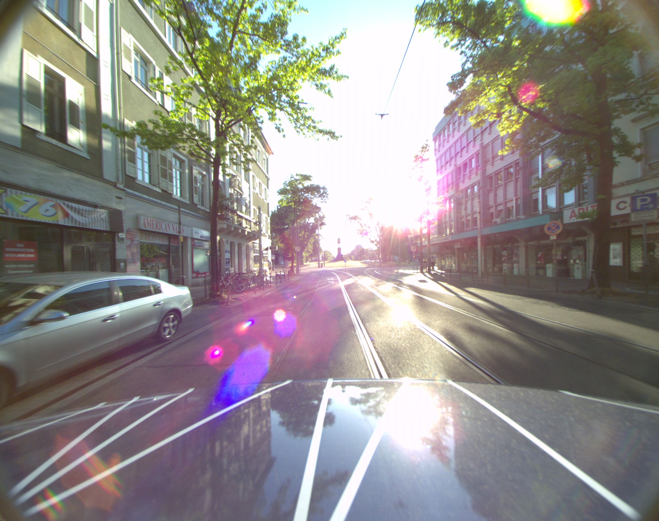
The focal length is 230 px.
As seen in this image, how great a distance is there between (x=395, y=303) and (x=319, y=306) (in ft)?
9.05

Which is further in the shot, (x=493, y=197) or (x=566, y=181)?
(x=493, y=197)

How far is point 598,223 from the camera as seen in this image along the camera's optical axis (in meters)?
8.91

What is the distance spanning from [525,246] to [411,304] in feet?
51.4

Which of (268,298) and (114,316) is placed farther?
(268,298)

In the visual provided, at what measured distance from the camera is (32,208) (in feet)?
20.8

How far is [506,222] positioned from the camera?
16.2 metres

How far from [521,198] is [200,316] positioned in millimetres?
22315

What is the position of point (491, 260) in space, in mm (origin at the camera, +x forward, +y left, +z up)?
(22254, -15408, 233)

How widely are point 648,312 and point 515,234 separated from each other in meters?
15.0

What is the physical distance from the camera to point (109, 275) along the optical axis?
8.70 metres

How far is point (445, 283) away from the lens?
45.6ft

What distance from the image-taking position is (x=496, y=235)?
21.0 metres

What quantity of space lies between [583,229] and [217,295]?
20363 millimetres

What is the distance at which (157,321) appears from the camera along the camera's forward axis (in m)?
4.54

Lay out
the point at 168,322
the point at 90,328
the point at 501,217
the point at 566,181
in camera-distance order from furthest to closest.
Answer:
1. the point at 501,217
2. the point at 566,181
3. the point at 168,322
4. the point at 90,328

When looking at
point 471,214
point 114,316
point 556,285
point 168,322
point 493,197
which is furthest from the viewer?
point 471,214

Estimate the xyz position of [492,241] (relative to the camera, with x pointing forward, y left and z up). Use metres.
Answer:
(21.09, -14.76, 1.96)

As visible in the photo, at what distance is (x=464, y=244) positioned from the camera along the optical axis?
25713 mm

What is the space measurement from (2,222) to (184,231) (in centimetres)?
740

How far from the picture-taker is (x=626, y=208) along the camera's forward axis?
9.93m

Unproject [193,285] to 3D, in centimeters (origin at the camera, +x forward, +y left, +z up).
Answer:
(1413, 840, -135)

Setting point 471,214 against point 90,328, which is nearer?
point 90,328
